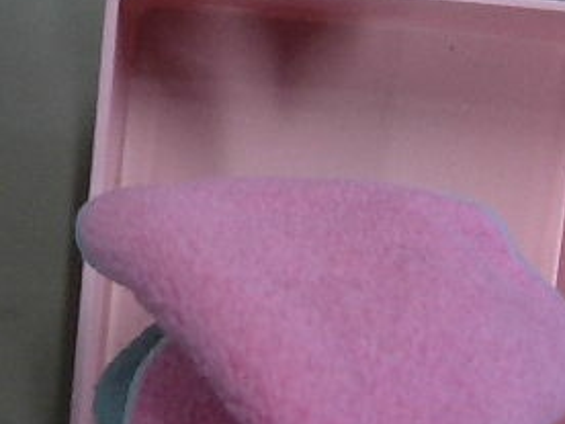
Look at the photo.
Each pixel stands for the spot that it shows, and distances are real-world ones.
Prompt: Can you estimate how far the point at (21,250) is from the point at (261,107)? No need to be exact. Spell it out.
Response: one hundred thirty-seven millimetres

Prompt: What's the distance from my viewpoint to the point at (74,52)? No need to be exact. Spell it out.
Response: four hundred forty-five millimetres

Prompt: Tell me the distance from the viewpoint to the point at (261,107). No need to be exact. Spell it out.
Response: four hundred sixty-three millimetres

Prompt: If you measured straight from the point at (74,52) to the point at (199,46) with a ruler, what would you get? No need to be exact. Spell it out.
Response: sixty-one millimetres

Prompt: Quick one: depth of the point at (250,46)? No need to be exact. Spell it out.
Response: four hundred fifty-six millimetres

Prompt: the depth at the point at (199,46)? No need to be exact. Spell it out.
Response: four hundred fifty-two millimetres

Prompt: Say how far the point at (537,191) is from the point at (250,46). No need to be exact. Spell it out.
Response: one hundred sixty-three millimetres

